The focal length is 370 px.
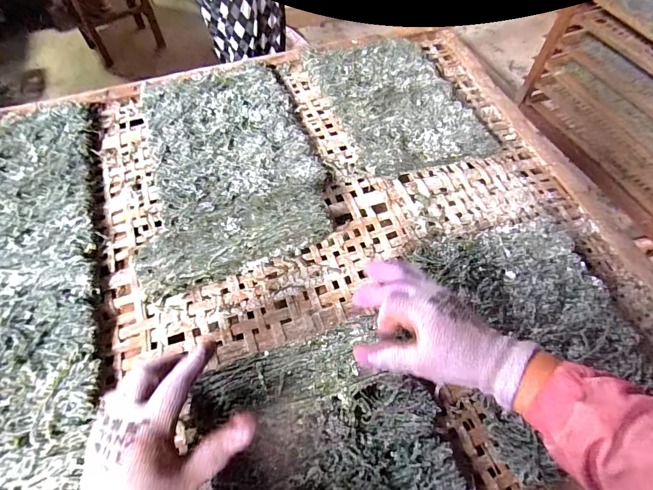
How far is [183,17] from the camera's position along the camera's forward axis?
7.266ft

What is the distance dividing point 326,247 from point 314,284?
52 mm

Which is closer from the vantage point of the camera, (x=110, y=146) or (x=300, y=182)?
(x=300, y=182)

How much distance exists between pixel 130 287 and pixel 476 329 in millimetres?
382

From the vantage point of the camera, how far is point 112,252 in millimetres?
470

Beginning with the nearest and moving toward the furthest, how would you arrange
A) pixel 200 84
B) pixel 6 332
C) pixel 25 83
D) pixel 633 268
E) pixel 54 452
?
1. pixel 54 452
2. pixel 6 332
3. pixel 633 268
4. pixel 200 84
5. pixel 25 83

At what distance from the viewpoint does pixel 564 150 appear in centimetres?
168.3

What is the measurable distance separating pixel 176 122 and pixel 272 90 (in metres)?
0.163

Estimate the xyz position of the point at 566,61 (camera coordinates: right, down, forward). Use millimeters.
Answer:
(1028, -782, 1519)

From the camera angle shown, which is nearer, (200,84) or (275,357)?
(275,357)

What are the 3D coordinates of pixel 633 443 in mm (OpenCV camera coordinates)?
(201, 129, 230)

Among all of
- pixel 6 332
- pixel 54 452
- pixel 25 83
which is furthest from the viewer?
pixel 25 83

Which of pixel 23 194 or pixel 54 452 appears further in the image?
pixel 23 194

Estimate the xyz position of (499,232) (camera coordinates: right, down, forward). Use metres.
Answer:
(0.226, -0.016, 0.465)

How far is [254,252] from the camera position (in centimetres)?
42.0

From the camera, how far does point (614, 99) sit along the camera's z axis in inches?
55.01

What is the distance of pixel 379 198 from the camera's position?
50.2 centimetres

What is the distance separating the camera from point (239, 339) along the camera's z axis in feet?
1.354

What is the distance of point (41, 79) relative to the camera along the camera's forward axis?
7.046 feet

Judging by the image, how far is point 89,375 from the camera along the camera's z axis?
14.81 inches

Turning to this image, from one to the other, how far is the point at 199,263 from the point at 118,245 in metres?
0.141

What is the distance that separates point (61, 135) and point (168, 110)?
0.157 m

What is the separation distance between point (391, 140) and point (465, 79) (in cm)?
28.5
